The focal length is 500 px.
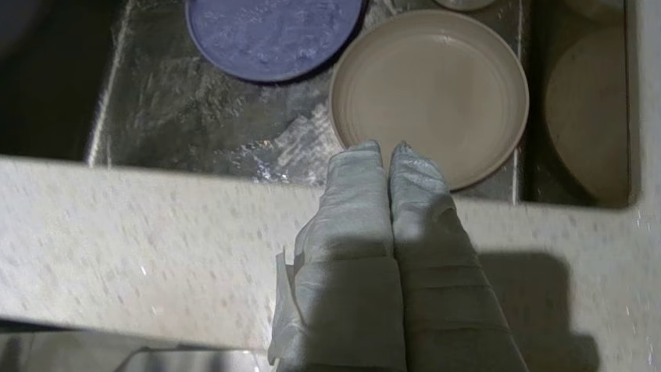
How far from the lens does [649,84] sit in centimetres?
29.0

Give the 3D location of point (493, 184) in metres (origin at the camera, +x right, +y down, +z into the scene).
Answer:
(0.159, -0.001, 0.490)

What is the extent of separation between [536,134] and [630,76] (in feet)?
0.63

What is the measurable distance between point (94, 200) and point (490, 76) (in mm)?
394

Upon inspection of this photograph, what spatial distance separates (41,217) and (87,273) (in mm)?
49

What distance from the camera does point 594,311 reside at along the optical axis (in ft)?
0.84

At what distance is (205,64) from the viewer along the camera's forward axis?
1.875 ft

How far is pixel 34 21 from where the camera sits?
0.48 m

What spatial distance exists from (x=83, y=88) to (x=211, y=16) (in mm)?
160

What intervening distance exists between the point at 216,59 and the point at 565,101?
0.35 metres

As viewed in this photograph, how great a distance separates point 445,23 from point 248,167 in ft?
0.85

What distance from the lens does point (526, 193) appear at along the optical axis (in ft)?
1.57

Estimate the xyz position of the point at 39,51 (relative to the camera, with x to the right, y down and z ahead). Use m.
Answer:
(-0.280, -0.129, 0.484)

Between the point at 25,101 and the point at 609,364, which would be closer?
the point at 609,364

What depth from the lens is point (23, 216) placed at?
1.023ft

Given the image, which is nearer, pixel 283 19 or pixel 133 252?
pixel 133 252

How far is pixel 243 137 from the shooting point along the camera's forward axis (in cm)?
54.0

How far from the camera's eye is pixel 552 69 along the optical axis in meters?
0.46

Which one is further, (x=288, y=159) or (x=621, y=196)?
(x=288, y=159)

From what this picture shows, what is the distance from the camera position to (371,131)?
51.3 centimetres

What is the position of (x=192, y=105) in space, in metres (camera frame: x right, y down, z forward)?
(-0.153, -0.089, 0.558)
